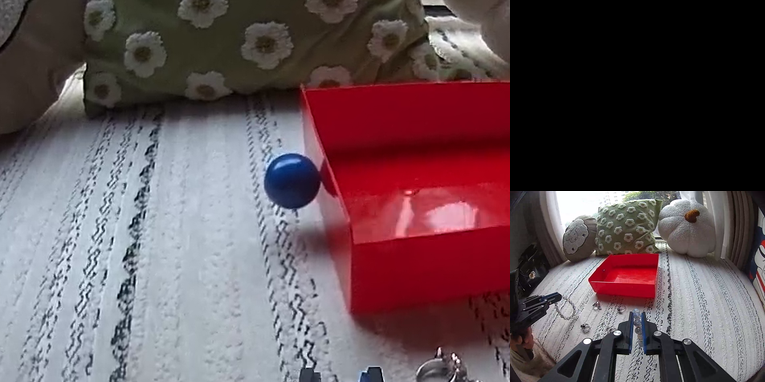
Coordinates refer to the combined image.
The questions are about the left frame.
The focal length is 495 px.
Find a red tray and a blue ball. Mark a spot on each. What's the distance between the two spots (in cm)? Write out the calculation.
Red tray: pixel (501, 253), depth ≈ 24.2 cm
Blue ball: pixel (292, 180), depth ≈ 28.3 cm
Gap in the image plane ≈ 11.7 cm
Depth gap = 28.3 - 24.2 = 4.1 cm
Straight-line distance = √(gap in the image plane² + depth gap²) = √(11.7² + 4.1²) = 12.4 cm
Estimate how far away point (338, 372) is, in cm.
23.3
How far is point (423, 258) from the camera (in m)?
0.234
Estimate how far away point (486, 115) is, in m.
0.378
